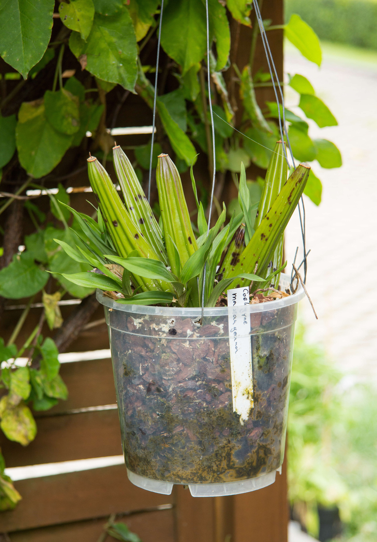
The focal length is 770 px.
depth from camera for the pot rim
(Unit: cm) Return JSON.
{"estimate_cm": 67.6}
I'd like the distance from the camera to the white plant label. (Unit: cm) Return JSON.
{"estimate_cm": 69.0}
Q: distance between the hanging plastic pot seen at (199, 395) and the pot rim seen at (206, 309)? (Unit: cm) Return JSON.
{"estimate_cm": 8.2}
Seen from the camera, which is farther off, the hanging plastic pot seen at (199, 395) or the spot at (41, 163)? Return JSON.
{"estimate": "spot at (41, 163)"}
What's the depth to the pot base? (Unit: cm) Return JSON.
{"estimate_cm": 71.5}
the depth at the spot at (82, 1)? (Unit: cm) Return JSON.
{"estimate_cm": 78.4}
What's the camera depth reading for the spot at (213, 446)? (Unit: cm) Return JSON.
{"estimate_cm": 70.6}
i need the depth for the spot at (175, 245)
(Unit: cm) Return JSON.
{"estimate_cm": 69.4}
